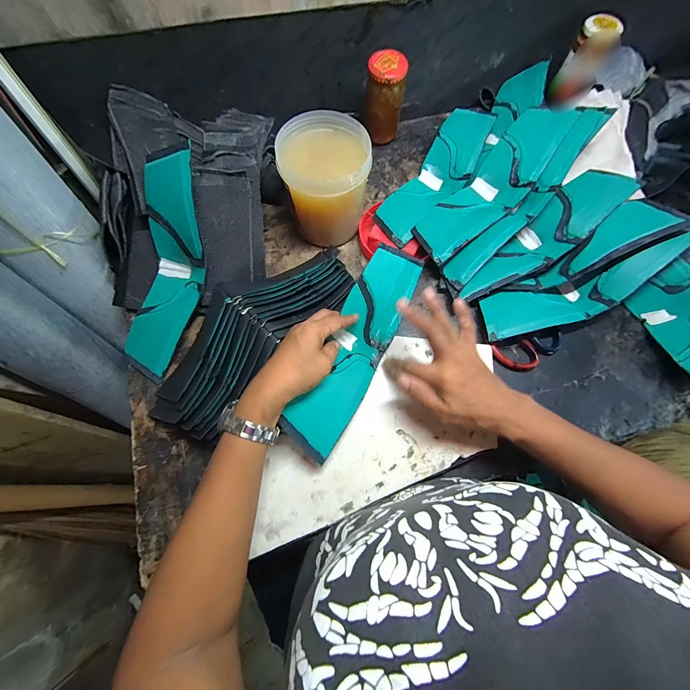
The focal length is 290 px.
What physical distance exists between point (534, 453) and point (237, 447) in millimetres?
298

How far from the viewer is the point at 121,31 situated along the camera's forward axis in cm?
40.3

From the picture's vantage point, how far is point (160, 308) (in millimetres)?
414

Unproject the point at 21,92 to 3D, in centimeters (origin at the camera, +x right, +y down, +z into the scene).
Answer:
(-38.5, -30.0, 35.1)

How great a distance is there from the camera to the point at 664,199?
50.3 centimetres

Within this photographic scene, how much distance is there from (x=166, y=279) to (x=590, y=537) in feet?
1.729

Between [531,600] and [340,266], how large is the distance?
36.0 cm

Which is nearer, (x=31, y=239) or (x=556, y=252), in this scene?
(x=31, y=239)

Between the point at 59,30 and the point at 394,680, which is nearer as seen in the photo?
the point at 394,680

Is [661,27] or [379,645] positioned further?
[661,27]

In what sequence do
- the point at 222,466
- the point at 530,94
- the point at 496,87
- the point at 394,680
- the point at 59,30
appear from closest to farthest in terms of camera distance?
the point at 394,680 → the point at 222,466 → the point at 59,30 → the point at 530,94 → the point at 496,87

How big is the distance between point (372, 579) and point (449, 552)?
0.056 metres

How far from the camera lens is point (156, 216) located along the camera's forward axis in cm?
38.9

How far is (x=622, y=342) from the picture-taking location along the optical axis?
0.427m

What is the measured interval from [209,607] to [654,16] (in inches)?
49.38

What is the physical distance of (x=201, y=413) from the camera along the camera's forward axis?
13.26 inches

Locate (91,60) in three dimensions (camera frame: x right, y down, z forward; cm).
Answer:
(-36.0, -40.5, 41.9)

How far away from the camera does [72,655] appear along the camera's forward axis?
716 mm

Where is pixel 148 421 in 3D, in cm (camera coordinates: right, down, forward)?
(-25.2, 9.9, 37.9)

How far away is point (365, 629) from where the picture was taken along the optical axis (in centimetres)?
17.2

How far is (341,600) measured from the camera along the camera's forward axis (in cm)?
18.9

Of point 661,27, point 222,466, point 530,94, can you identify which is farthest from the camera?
point 661,27

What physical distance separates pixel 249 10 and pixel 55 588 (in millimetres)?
1262
